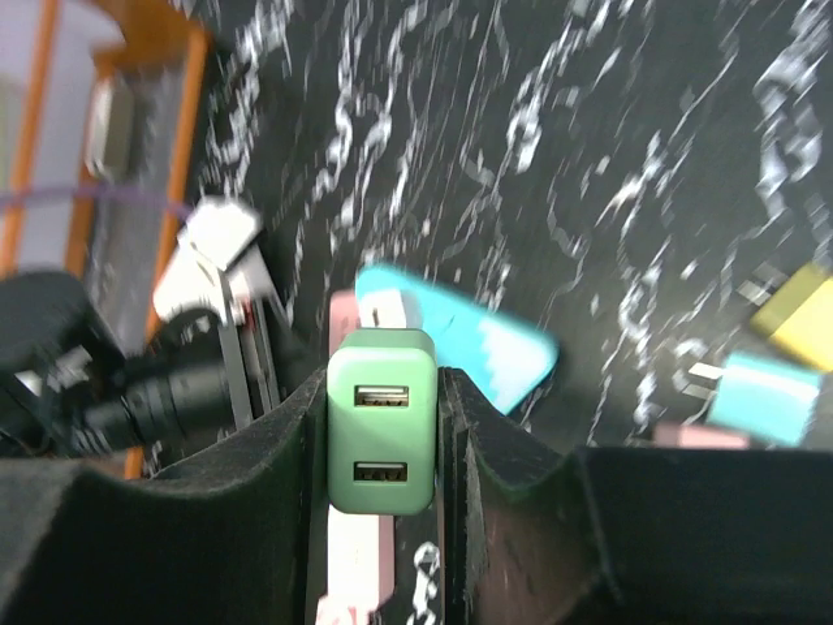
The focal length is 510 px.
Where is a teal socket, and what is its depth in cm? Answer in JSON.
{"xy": [764, 397], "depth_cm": 26.6}
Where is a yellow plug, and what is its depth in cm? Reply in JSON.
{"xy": [794, 318], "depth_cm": 26.3}
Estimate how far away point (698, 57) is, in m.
0.326
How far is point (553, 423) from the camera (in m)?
0.341
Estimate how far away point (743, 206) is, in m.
0.304
